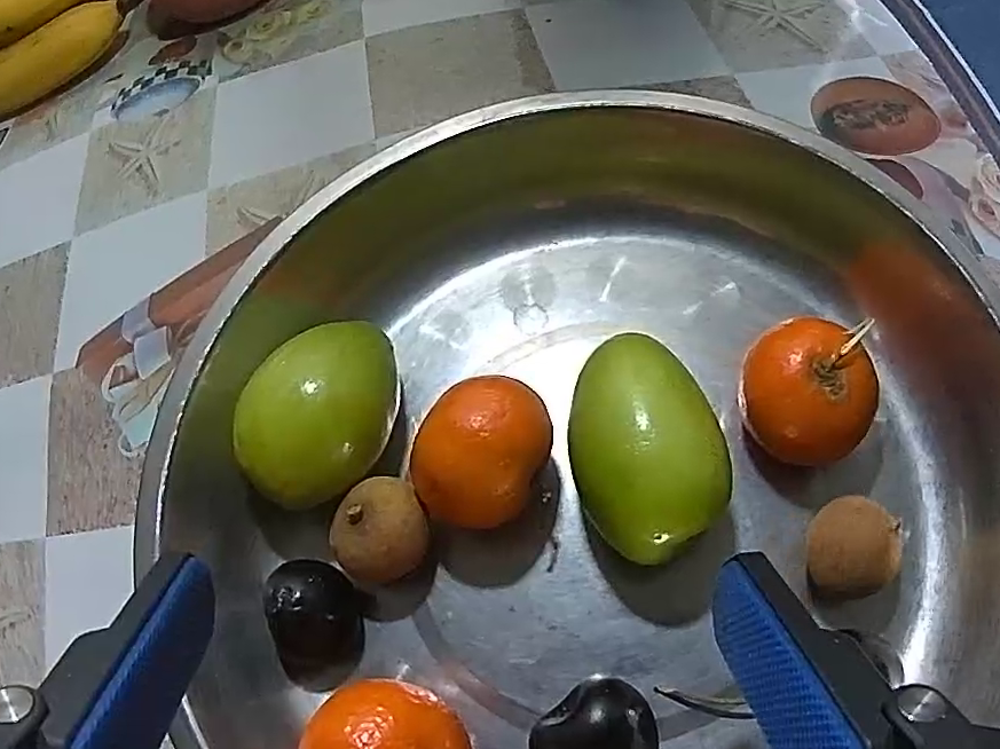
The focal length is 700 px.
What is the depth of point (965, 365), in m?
0.151
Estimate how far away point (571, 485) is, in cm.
18.1
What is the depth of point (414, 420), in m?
0.194
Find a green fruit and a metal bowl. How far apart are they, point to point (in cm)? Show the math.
Green fruit: at (648, 454), depth ≈ 14.7 cm
Metal bowl: at (521, 231), depth ≈ 20.9 cm
Difference in the image plane ≈ 6.4 cm
Depth difference = 20.9 − 14.7 = 6.2 cm
Distance = √(difference in the image plane² + depth difference²) = √(6.4² + 6.2²) = 8.9 cm
